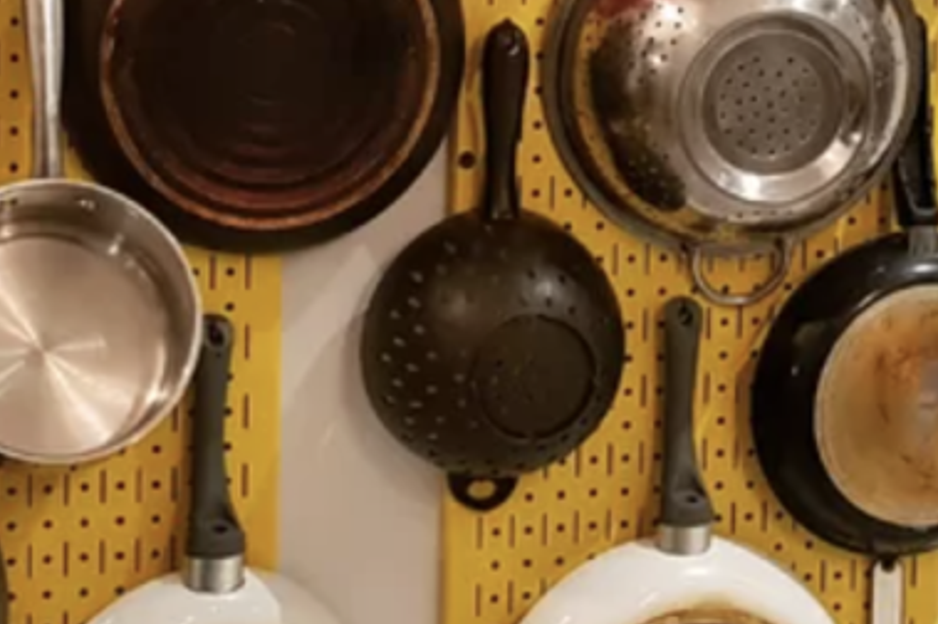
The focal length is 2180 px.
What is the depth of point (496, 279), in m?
1.577
